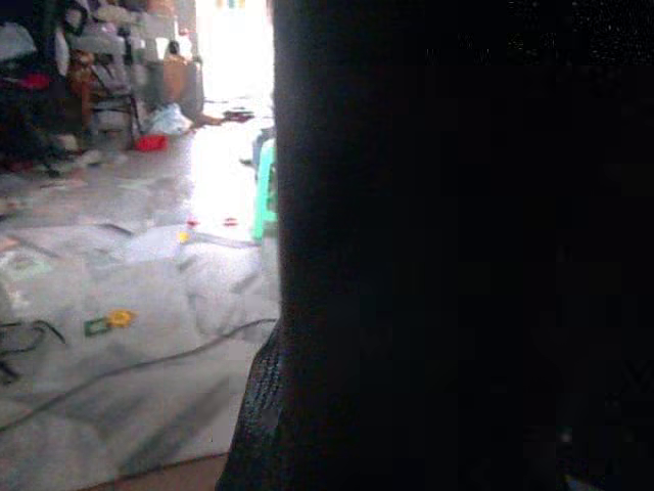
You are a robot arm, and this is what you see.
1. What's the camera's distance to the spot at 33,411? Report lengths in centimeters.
Approximately 90.4 centimeters.
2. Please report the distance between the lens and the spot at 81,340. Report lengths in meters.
1.085 meters from the camera.
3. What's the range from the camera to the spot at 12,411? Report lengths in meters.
It's about 0.900 meters away.
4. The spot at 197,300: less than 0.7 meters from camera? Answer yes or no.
No.
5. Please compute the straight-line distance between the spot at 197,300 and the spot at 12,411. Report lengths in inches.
My estimate is 20.1 inches.
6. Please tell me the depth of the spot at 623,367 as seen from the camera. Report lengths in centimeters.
6.0 centimeters, roughly.
